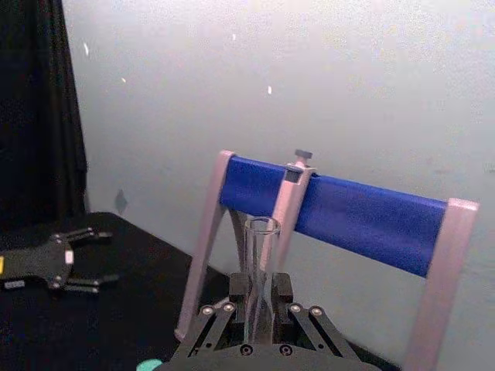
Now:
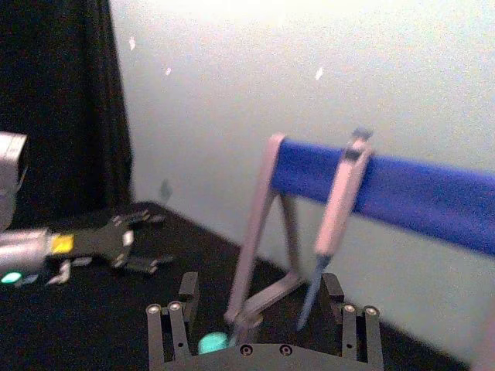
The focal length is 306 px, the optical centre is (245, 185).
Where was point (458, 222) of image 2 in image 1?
[389, 243]
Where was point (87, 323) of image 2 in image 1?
[17, 351]
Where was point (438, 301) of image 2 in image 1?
[380, 313]
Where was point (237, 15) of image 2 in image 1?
[192, 27]
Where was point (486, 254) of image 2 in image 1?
[413, 274]
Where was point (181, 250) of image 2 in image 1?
[132, 265]
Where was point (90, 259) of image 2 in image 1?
[22, 283]
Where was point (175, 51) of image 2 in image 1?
[130, 58]
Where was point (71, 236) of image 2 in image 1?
[1, 258]
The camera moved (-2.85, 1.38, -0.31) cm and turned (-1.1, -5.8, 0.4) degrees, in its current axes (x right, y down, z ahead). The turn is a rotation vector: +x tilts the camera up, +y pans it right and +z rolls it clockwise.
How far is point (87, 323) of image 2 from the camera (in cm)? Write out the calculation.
In image 1: (17, 351)
Lens distortion: small
Corrected for the turn = (17, 351) rotated by (1.1, 5.8, -0.4) degrees = (65, 334)
Shift in x = 65 − 87 = -22 px
Pixels from centre = 65 − 245 = -180 px
Depth = (focal length × move right − pixels from centre × move ahead) ÷ shift = (306 × (-2.85) − (-180) × (-0.31)) ÷ (-22) = (-872.1 − 55.8) ÷ (-22) = -927.9 ÷ (-22) = 42.2 cm
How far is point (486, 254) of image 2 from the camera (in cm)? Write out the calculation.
In image 1: (413, 274)
Lens distortion: small
Corrected for the turn = (413, 274) rotated by (1.1, 5.8, -0.4) degrees = (455, 272)
Shift in x = 455 − 486 = -31 px
Pixels from centre = 455 − 245 = 210 px
Depth = (focal length × move right − pixels from centre × move ahead) ÷ shift = (306 × (-2.85) − 210 × (-0.31)) ÷ (-31) = (-872.1 − (-65.1)) ÷ (-31) = -807 ÷ (-31) = 26.0 cm
